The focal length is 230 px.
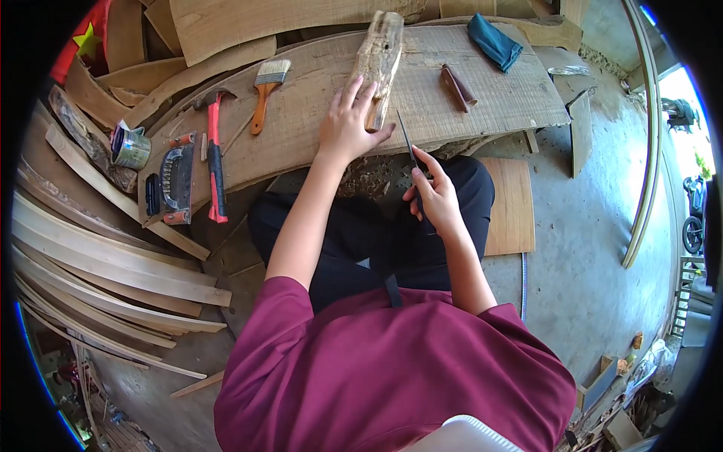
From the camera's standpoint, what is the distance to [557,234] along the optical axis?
68.7cm

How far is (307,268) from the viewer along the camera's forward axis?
1.194ft

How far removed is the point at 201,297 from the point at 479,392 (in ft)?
2.697

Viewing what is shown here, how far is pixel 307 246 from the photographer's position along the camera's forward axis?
0.351m

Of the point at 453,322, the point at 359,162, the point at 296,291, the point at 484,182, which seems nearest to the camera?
the point at 453,322

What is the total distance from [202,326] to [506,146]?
54.93 inches

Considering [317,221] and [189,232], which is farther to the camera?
[189,232]

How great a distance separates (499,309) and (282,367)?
1.170 ft

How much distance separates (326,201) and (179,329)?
100.3cm

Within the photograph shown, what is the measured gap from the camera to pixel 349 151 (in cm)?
35.3

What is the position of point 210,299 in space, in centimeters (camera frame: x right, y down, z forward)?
(-54.5, 23.0, 65.3)

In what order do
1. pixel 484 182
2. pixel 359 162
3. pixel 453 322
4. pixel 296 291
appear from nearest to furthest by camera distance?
pixel 453 322
pixel 296 291
pixel 484 182
pixel 359 162

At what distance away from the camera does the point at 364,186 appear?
723 mm

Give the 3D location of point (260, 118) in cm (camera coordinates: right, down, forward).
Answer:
(-21.8, -23.8, 40.1)

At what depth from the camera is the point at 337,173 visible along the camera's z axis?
1.174 feet

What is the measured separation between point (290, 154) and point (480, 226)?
0.425 meters

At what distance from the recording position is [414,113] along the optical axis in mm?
405

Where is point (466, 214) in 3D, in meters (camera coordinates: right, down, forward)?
(0.211, -0.040, 0.454)

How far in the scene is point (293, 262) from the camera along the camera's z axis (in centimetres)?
34.2

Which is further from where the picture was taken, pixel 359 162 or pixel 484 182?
pixel 359 162

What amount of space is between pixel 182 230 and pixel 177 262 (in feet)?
0.449

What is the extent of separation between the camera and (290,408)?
0.543ft
